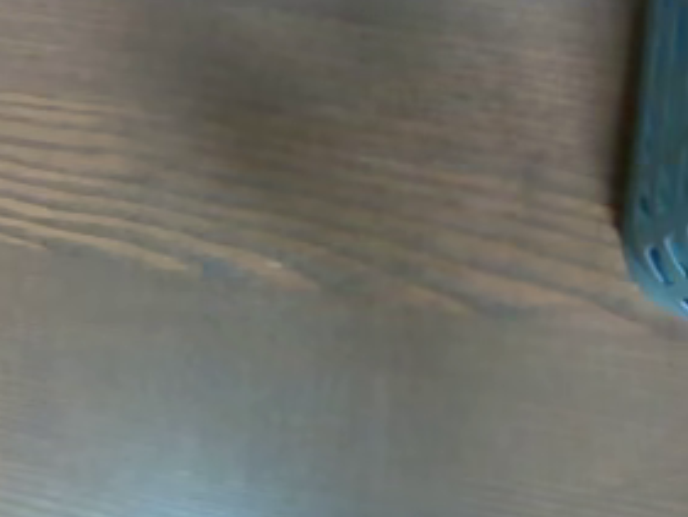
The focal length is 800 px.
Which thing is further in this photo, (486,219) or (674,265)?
(486,219)

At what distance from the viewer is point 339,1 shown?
429 mm

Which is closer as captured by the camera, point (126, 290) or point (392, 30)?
point (126, 290)

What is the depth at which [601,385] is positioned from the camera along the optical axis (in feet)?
1.33

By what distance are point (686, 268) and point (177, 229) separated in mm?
226

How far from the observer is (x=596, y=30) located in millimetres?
441

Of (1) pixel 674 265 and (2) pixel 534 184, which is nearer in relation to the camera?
(1) pixel 674 265

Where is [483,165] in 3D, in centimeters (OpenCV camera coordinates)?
(6.7, -4.6, 41.9)

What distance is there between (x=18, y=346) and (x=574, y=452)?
274 mm

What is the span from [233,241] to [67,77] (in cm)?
12.5

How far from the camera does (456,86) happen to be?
0.43 metres

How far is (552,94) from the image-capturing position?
43.1 centimetres

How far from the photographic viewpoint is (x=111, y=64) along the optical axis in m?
0.41

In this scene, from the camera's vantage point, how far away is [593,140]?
42.8 cm

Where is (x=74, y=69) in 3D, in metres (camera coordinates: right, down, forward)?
(-0.142, -0.099, 0.405)

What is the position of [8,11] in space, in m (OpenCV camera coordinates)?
(-0.180, -0.133, 0.407)

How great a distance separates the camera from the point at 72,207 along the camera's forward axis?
0.39 m

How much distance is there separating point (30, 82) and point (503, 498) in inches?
12.42

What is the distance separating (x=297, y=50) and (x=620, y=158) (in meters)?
0.17

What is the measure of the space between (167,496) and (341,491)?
0.273 feet

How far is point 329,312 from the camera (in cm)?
39.6
